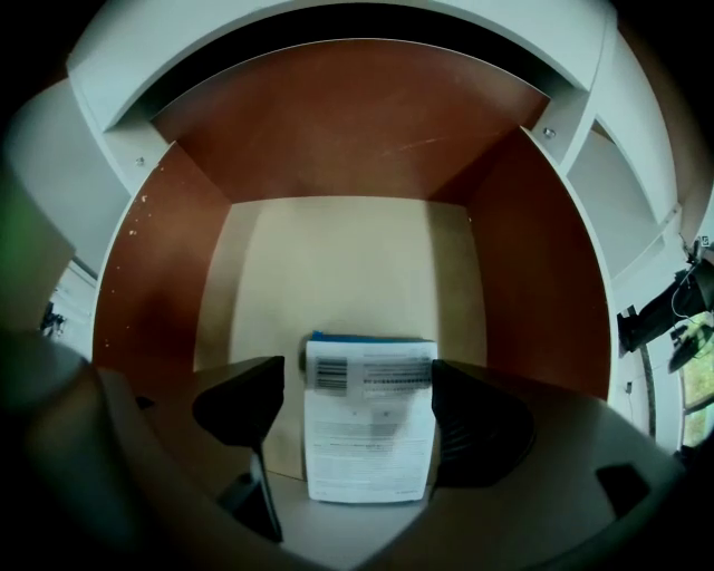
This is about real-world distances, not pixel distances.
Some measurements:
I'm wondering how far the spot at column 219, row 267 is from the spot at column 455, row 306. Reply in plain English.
The 3D distance between the spot at column 455, row 306 and the spot at column 219, row 267 comes to 227 millimetres.

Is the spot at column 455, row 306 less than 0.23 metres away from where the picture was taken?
yep

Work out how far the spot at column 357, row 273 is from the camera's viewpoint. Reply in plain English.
In this image, the depth of the spot at column 357, row 273 is roughly 138 millimetres.

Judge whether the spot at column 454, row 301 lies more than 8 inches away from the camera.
nope

